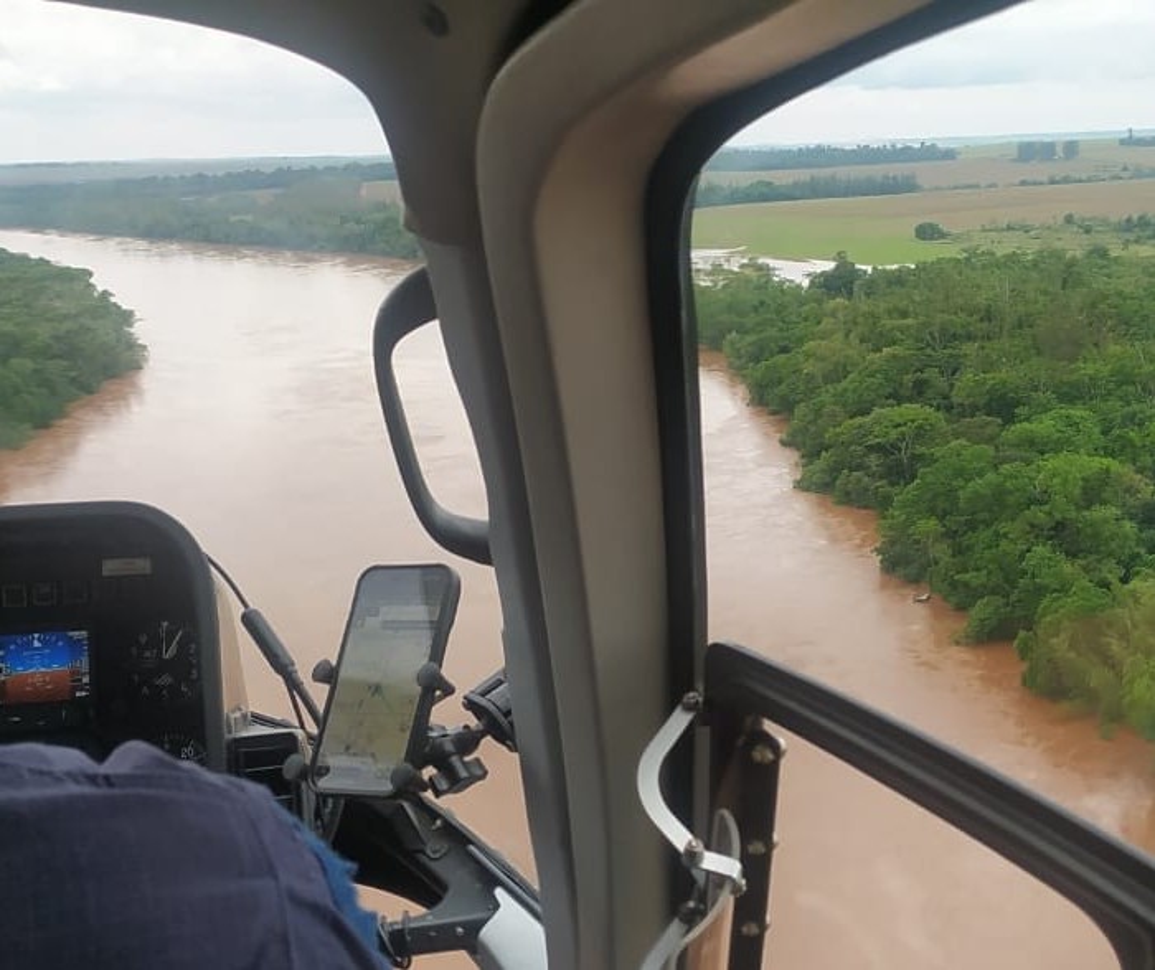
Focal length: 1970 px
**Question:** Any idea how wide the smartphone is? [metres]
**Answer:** 0.07

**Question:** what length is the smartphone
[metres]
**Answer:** 0.18

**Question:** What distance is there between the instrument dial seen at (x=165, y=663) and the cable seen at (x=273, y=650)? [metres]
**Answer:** 0.09

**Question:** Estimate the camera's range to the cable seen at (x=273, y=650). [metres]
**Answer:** 1.50

